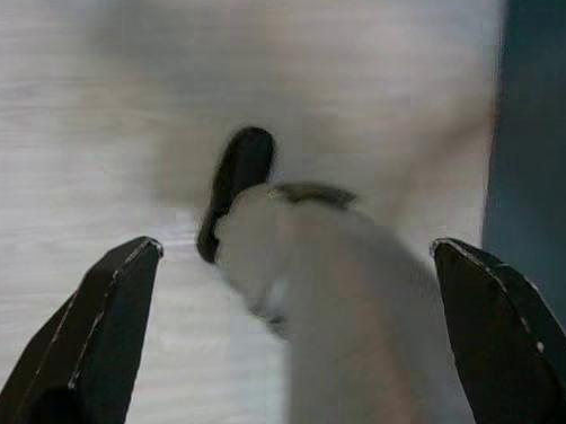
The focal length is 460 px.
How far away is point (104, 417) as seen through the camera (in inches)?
3.00

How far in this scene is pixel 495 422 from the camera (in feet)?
0.28

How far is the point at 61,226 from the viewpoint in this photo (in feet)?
2.00

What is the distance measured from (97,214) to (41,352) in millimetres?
591

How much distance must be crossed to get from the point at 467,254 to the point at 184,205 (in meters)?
0.57

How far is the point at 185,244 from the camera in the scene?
65.5 cm

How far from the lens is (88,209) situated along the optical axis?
0.62m

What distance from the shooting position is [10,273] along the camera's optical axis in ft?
1.99

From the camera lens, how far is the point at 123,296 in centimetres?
8.4

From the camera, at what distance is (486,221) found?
0.74 m

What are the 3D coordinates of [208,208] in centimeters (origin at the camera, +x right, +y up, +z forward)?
(-10.7, 0.6, 65.1)

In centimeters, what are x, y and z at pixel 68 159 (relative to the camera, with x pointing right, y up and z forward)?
(-28.9, 7.1, 60.2)

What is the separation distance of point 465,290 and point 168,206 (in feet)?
1.89

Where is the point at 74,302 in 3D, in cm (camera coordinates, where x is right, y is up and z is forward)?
(-3.6, -1.6, 7.9)

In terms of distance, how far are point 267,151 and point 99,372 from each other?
566 mm

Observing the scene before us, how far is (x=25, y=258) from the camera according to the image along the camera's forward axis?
1.991 feet
